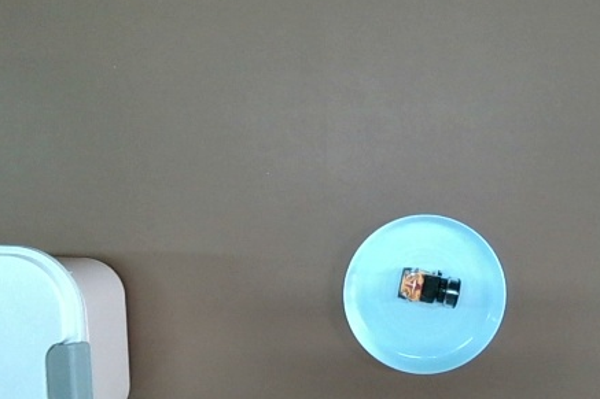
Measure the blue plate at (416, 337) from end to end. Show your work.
Actual size: about 18.4 cm
Endpoints: (343, 294), (505, 294)
Size in the image = 505 - 343 = 162 px
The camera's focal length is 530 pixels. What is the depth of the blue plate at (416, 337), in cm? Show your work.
Distance = focal length * actual size / size in the image = 530 * 18.4 / 162 = 60.2 cm
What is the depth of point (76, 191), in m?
0.622
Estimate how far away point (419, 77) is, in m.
0.597
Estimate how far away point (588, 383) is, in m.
0.631
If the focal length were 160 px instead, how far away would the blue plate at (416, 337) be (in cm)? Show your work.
Distance = focal length * actual size / size in the image = 160 * 18.4 / 162 = 18.2 cm
